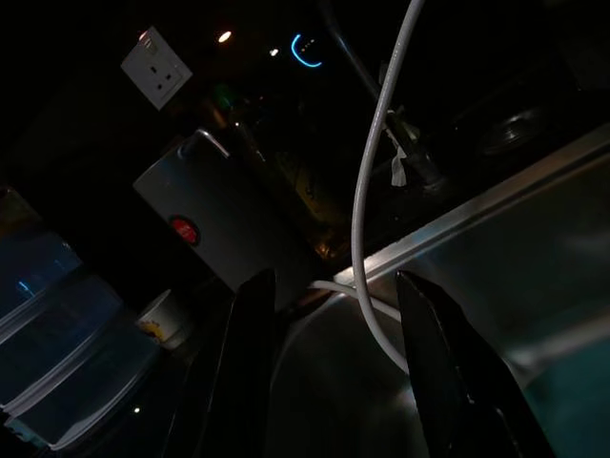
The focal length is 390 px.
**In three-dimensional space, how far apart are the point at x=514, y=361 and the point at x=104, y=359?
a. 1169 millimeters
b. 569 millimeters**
b

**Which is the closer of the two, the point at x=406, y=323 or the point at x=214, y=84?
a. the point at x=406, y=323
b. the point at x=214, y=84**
a

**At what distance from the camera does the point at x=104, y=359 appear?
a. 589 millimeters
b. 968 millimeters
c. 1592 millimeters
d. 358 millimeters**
a

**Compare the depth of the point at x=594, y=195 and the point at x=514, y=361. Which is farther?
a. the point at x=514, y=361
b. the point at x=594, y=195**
a

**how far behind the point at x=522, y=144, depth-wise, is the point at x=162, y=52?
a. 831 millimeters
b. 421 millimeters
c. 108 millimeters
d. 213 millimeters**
c

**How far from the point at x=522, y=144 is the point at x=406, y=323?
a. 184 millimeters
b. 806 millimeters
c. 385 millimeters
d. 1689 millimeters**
c

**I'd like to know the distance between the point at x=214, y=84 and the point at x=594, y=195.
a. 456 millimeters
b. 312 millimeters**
a

